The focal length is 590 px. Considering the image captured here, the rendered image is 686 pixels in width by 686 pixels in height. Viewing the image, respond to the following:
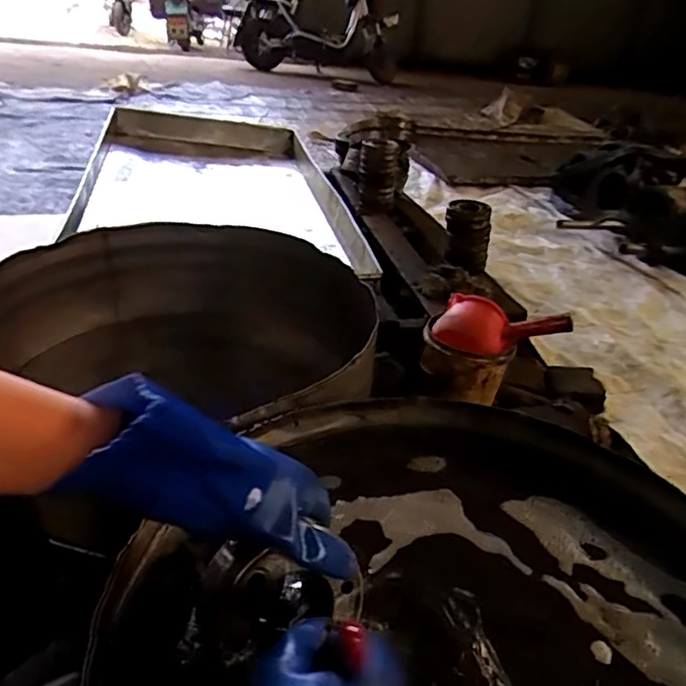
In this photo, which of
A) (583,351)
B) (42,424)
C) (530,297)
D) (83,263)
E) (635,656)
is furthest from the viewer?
(530,297)

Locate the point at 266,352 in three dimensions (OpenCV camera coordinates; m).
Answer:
(-0.141, 0.018, 1.080)

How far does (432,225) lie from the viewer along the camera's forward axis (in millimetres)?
1872

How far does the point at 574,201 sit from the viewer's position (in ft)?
7.575

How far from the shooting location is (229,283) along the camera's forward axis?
44.27 inches

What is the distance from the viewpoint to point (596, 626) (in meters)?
0.493

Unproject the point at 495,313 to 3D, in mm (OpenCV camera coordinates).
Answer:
(287, -56, 1110)

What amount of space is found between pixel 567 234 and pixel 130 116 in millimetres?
1724

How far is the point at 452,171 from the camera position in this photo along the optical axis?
8.959 ft

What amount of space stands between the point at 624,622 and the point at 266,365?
712mm

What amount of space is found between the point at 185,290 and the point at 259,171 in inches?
47.76

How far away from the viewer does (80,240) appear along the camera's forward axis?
102.1 cm

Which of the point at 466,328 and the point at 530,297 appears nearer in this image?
the point at 466,328

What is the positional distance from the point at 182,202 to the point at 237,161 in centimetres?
26.5

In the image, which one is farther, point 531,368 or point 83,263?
point 531,368

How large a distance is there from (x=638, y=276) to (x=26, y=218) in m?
2.098

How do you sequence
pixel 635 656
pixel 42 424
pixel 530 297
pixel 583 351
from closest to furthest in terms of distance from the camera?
pixel 42 424 → pixel 635 656 → pixel 583 351 → pixel 530 297

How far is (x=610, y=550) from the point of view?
56.1 centimetres

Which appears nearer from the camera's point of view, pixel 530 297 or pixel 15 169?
pixel 530 297

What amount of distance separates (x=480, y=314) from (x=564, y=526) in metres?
0.584

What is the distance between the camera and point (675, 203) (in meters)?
1.809

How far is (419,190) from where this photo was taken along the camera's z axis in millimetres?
2657

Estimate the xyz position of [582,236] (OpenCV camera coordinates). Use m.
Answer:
(0.828, -0.366, 2.037)
